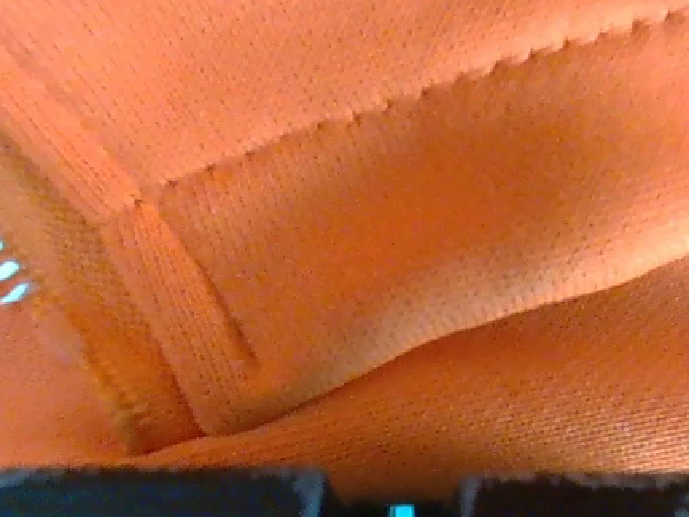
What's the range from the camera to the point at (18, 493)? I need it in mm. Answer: 36 mm
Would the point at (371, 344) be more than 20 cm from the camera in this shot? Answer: no
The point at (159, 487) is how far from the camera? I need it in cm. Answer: 3.5 cm
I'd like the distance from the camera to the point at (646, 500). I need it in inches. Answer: 1.2 in
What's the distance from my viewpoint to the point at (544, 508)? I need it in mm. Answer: 32 mm
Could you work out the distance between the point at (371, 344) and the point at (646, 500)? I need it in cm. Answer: 5.9 cm
